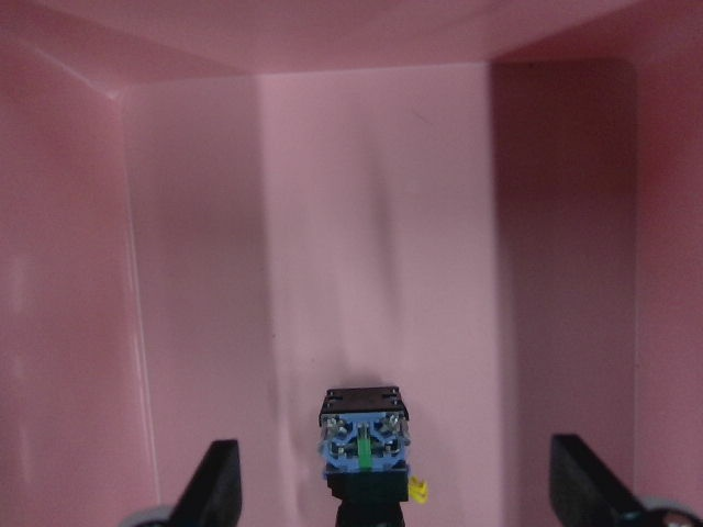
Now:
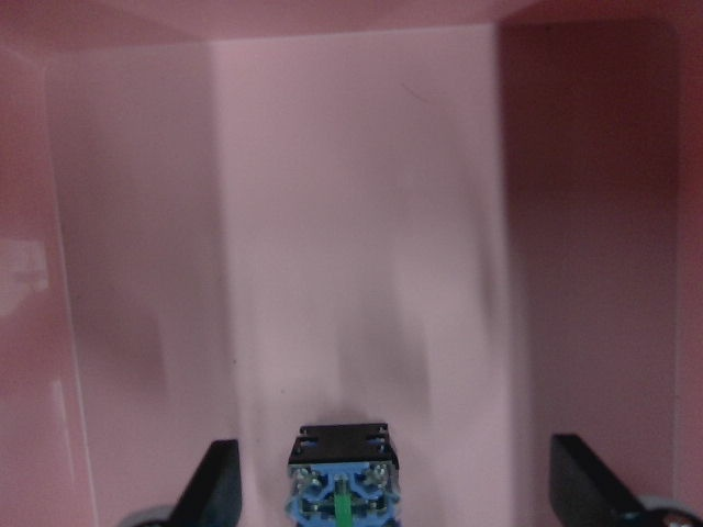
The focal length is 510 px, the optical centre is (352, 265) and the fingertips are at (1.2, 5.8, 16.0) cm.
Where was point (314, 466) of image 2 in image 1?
[341, 415]
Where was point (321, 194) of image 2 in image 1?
[345, 200]
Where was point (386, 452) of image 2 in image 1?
[399, 405]
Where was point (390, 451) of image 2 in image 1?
[402, 405]
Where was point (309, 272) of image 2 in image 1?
[334, 263]
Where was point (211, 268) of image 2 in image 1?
[254, 260]
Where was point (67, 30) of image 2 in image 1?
[137, 66]
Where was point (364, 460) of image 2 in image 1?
[381, 410]
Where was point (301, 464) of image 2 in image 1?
[331, 414]
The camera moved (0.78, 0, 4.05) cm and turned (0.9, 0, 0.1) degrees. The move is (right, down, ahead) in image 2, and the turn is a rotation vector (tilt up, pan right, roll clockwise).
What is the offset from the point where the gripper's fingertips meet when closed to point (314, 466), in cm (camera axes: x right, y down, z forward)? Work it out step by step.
Match in image 1: (341, 415)
Lens distortion: small
With the camera's turn undone = (341, 415) rotated by (-0.9, 0, -0.1) degrees = (341, 424)
Shift in y = 424 - 466 = -42 px
Pixels from centre = 424 - 265 = 159 px
Depth = (focal length * move down - pixels from centre * move ahead) / shift = (510 * 0 - 159 * 4.05) / (-42) = (0 - 643.95) / (-42) = -643.95 / (-42) = 15.3 cm
Right of the camera = (x - centre x) * depth / focal length = (314 - 352) * 15.3 / 510 = -1.1 cm
Down from the camera = (y - centre y) * depth / focal length = (466 - 265) * 15.3 / 510 = 6.0 cm
Offset = (right, down, depth) - fingertips = (-1.1, 6.0, 15.3) - (1.2, 5.8, 16.0) = (-2.3, 0.2, -0.7) cm
If I closed now, would that point be between the fingertips? maybe
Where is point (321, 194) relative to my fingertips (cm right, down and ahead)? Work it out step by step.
Match in image 1: (345, 200)
Lens distortion: small
With the camera's turn undone = (345, 200) rotated by (-0.9, 0, -0.1) degrees = (345, 208)
Shift in x = 345 - 321 = 24 px
Pixels from centre = 345 - 352 = -7 px
Depth = (focal length * move right - pixels from centre * move ahead) / shift = (510 * 0.78 - (-7) * 4.05) / 24 = (397.8 - (-28.35)) / 24 = 426.15 / 24 = 17.8 cm
Right of the camera = (x - centre x) * depth / focal length = (321 - 352) * 17.8 / 510 = -1.1 cm
Down from the camera = (y - centre y) * depth / focal length = (194 - 265) * 17.8 / 510 = -2.5 cm
Offset = (right, down, depth) - fingertips = (-1.1, -2.5, 17.8) - (1.2, 5.8, 16.0) = (-2.3, -8.3, 1.8) cm
If I closed now, would that point be between the fingertips? no
